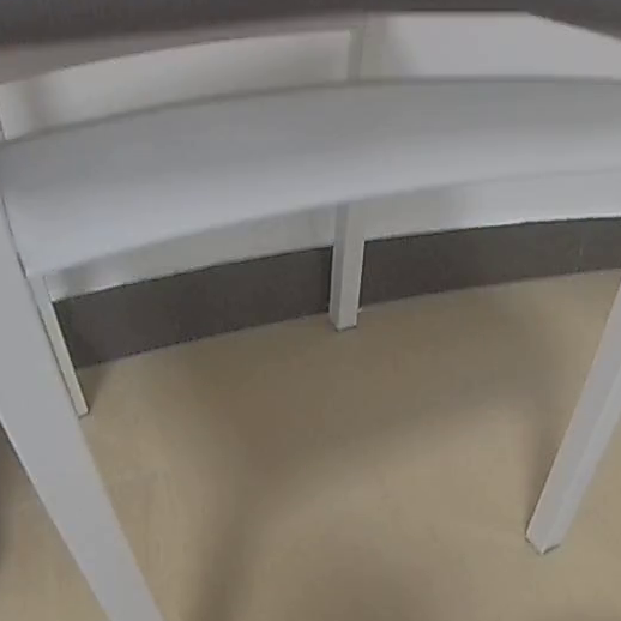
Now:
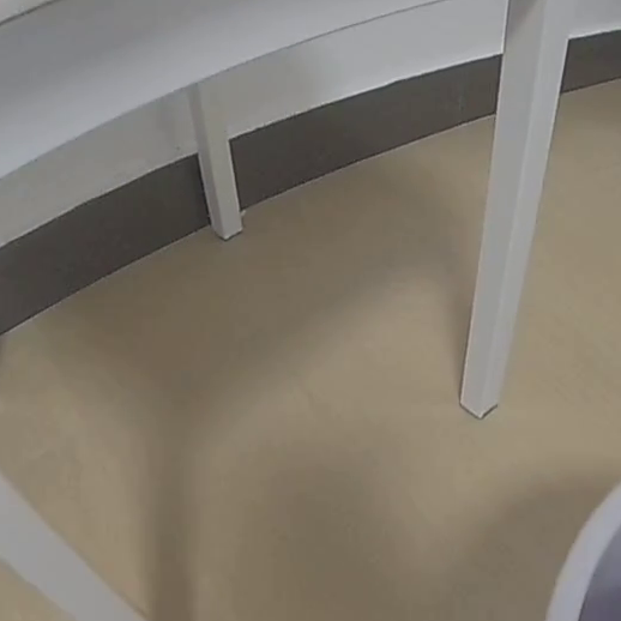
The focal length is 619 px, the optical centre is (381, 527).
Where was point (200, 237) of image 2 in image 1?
[315, 322]
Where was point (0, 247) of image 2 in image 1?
[132, 282]
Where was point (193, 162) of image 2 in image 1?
[327, 252]
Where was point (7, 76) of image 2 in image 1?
[226, 143]
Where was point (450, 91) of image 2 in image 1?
[575, 240]
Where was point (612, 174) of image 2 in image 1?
out of view
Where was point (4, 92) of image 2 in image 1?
[219, 157]
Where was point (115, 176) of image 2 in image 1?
[254, 245]
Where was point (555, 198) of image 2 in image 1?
out of view
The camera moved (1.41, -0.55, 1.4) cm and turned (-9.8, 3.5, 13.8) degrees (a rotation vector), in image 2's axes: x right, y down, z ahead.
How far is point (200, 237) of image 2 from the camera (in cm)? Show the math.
Same point in image 1: (315, 322)
Lens distortion: too large to triangulate
Depth ≈ 65.8 cm
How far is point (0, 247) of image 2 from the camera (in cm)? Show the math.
Same point in image 1: (132, 282)
Lens distortion: too large to triangulate
Depth ≈ 52.7 cm
